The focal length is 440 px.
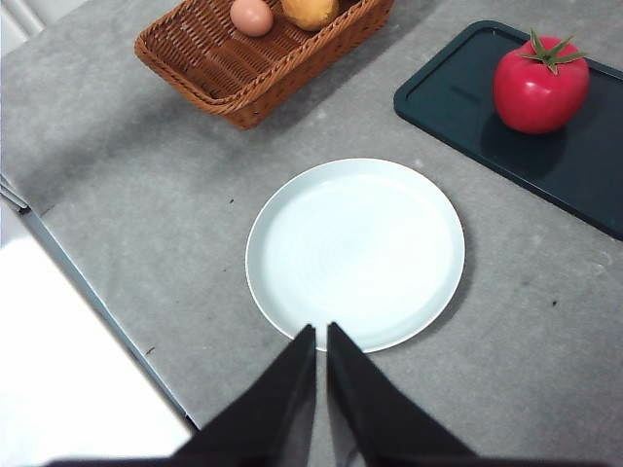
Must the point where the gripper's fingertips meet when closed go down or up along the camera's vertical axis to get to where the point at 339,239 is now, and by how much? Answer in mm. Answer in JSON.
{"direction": "up", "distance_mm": 23}

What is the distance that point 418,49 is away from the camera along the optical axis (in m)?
0.50

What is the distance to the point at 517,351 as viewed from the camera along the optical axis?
1.064ft

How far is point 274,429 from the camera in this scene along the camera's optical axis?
0.239 ft

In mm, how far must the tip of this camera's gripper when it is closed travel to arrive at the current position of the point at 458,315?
249

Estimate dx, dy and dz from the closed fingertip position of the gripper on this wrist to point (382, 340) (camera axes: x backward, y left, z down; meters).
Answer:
(-0.215, -0.047, 0.053)

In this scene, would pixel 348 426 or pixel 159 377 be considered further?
pixel 159 377

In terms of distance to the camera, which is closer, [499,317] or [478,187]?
[499,317]

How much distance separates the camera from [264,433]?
2.83 inches

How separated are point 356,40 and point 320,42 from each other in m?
0.08

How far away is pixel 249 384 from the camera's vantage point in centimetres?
34.9

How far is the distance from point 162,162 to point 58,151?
0.15m

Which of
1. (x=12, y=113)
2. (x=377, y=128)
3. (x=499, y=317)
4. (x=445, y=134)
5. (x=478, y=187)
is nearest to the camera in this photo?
(x=499, y=317)

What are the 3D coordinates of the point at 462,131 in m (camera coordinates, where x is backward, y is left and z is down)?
(-0.426, -0.139, -0.098)

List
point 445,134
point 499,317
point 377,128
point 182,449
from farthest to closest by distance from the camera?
point 377,128
point 445,134
point 499,317
point 182,449

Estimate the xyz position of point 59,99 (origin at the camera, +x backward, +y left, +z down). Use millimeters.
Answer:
(-582, 342, -176)

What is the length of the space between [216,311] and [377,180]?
7.47 inches

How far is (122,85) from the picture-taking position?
22.54 inches

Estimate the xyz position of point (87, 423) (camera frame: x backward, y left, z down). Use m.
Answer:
(-0.357, 0.188, 0.155)

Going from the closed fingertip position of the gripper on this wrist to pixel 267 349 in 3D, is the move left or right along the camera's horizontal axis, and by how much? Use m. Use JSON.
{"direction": "left", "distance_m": 0.044}

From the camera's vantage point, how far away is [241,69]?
53.4 cm

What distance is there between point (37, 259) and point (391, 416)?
48.0 centimetres

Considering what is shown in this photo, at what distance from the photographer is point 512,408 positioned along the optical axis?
0.31m

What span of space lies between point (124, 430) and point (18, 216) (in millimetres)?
286

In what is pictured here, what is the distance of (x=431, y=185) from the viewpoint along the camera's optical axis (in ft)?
1.27

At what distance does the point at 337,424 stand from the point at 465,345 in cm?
25.8

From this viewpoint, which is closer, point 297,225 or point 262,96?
point 297,225
